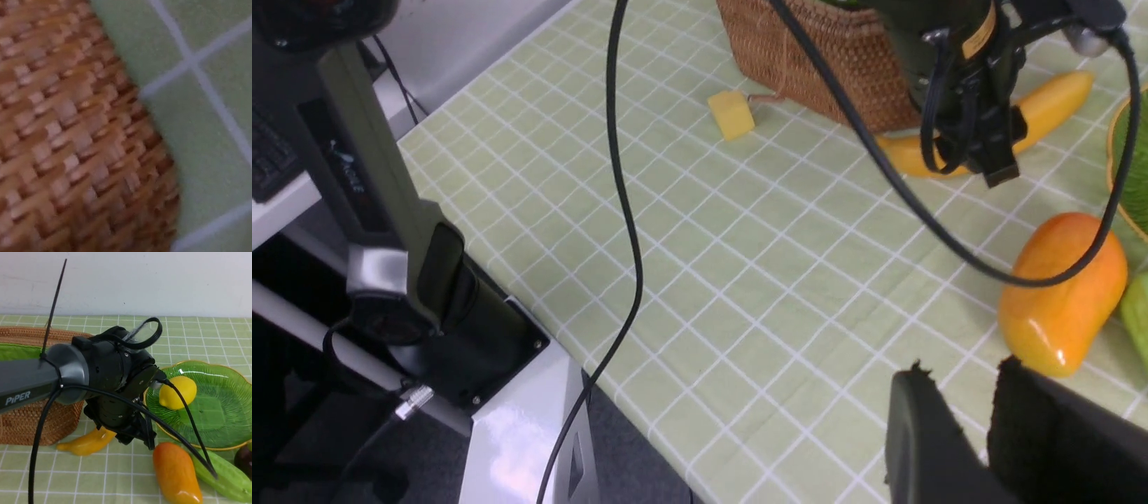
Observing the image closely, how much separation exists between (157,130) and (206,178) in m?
0.02

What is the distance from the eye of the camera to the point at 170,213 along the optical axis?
18.6cm

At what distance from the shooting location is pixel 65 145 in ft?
0.52

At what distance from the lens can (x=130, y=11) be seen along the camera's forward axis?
0.19 metres

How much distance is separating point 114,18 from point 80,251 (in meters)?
0.07

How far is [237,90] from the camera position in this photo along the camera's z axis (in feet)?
0.60

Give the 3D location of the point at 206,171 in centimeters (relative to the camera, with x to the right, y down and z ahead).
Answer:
(2.0, 1.2, 18.9)

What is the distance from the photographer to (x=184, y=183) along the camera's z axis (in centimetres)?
19.2

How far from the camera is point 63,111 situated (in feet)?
0.53

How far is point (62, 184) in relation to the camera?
0.502 feet

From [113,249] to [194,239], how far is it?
0.119 ft

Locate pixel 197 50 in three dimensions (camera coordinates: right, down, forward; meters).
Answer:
(0.018, -0.019, 0.185)

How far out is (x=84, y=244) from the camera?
0.15 metres

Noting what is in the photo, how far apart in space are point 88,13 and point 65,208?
0.190 ft

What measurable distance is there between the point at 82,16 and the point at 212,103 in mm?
39

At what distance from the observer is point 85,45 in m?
0.18

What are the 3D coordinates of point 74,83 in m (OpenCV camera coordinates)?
(-0.011, -0.009, 0.169)
